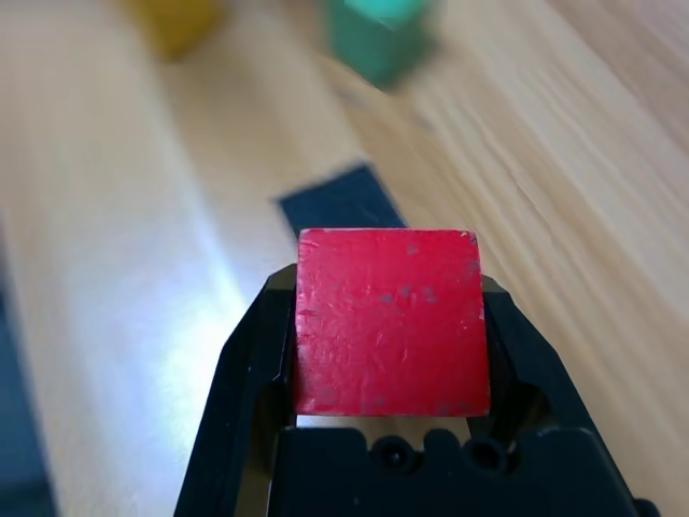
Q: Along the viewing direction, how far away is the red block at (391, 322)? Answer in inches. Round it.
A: 4 inches from the camera.
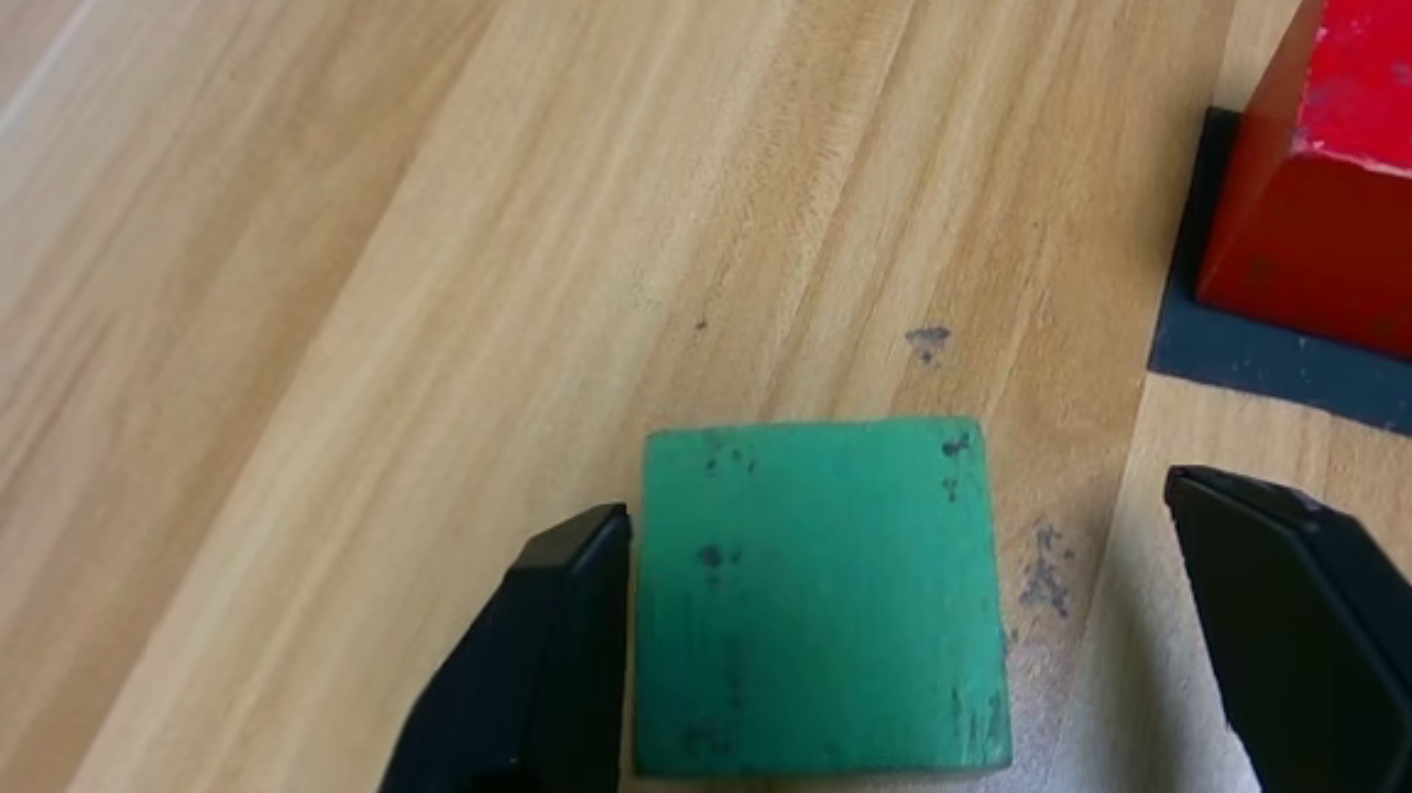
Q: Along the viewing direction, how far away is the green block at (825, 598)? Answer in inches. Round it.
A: 4 inches from the camera.
